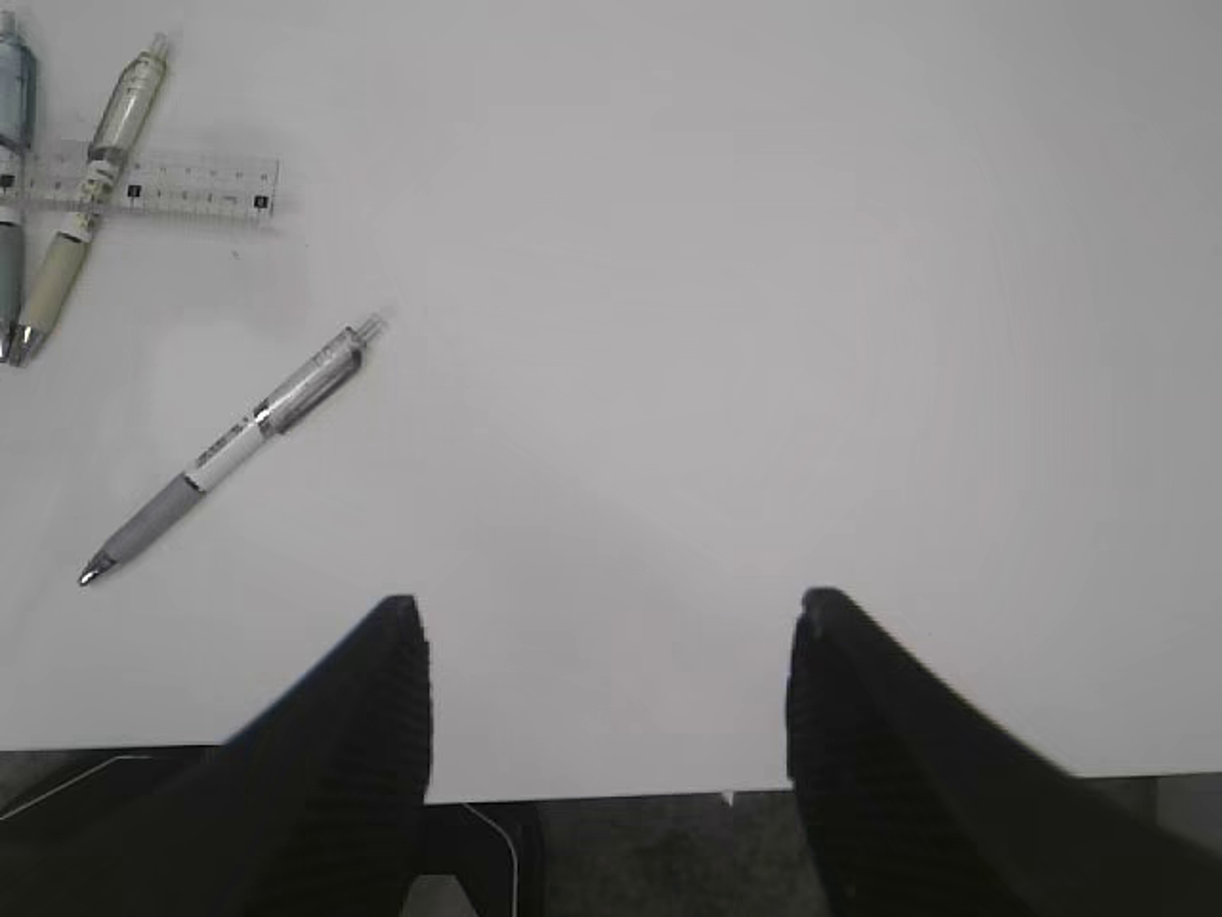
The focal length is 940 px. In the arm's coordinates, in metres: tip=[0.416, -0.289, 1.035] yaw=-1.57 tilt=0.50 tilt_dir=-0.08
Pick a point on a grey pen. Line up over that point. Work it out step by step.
Grey pen: pixel (20, 67)
Going straight down, the gripper lands at: (565, 533)
Gap right in the image ≈ -0.222 m
Gap up in the image ≈ 0.192 m
Image right, in the arm's axes = (cos(yaw), sin(yaw)) = (cos(-1.57), sin(-1.57)) = (0.001, -1.000)
Image up, in the arm's axes = (-sin(yaw), cos(yaw)) = (1.000, 0.001)
Move = gap right * image right + gap up * image up = -0.222 * (0.001, -1.000) + 0.192 * (1.000, 0.001) = (0.192, 0.222) m
New position = tip + move = (0.416, -0.289) + (0.192, 0.222) = (0.608, -0.067) m
Distance to move = sqrt(0.192^2 + 0.222^2) = 0.294 m
Lined up to begin with (within 0.02 m)? 0.294 >= 0.02, so no
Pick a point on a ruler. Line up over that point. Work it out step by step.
Ruler: pixel (188, 186)
Going straight down, the gripper lands at: (565, 533)
Gap right in the image ≈ -0.155 m
Gap up in the image ≈ 0.144 m
Image right, in the arm's axes = (cos(yaw), sin(yaw)) = (cos(-1.57), sin(-1.57)) = (0.001, -1.000)
Image up, in the arm's axes = (-sin(yaw), cos(yaw)) = (1.000, 0.001)
Move = gap right * image right + gap up * image up = -0.155 * (0.001, -1.000) + 0.144 * (1.000, 0.001) = (0.144, 0.155) m
New position = tip + move = (0.416, -0.289) + (0.144, 0.155) = (0.560, -0.134) m
Distance to move = sqrt(0.144^2 + 0.155^2) = 0.212 m
Lined up to begin with (within 0.02 m)? 0.212 >= 0.02, so no
